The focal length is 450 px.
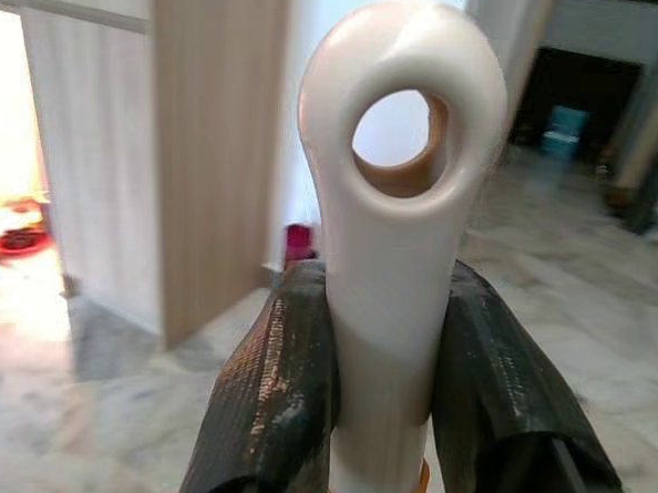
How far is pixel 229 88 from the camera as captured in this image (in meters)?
1.024

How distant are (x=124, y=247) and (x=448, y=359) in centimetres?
109.8

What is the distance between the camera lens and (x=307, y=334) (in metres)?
0.065

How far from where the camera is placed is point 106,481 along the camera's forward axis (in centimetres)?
83.8

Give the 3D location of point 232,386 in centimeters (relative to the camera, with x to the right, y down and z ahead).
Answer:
(-1.3, 1.9, 6.1)

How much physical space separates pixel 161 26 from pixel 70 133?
345 millimetres

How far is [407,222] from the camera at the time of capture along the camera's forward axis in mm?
62

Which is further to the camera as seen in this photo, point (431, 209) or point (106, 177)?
point (106, 177)

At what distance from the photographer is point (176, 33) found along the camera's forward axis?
86.3 centimetres

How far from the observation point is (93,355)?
1.078 metres

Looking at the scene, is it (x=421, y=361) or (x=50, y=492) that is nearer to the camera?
(x=421, y=361)

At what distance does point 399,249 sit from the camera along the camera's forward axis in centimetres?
6.3

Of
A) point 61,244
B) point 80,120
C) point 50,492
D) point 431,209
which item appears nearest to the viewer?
point 431,209

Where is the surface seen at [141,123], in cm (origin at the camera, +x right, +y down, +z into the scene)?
(-37.1, -24.3, 89.7)

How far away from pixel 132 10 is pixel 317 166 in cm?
94.0

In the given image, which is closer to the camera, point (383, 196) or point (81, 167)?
point (383, 196)

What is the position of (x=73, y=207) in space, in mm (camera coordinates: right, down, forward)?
(-611, -93, 1088)

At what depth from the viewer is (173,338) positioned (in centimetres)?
113.2

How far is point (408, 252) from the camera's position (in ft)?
0.208

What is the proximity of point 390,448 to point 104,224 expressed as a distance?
1.111m

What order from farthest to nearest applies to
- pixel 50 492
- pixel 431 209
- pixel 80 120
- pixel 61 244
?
pixel 61 244 → pixel 80 120 → pixel 50 492 → pixel 431 209

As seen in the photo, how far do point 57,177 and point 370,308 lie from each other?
1210mm

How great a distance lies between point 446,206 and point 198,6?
98.1cm
